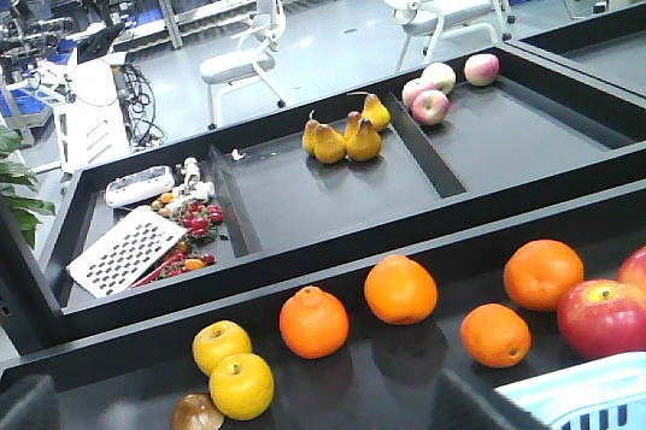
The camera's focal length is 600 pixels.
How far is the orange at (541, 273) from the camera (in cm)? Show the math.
Actual size ≈ 9.2 cm
Opposite edges: (515, 302), (567, 246)
Apparent size = √((567 − 515)² + (302 − 246)²) = 76 px
Distance = focal length × actual size / apparent size = 600 × 9.2 / 76 = 72.6 cm
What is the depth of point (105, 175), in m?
1.531
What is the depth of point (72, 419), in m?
0.836
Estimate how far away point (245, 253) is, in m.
1.082
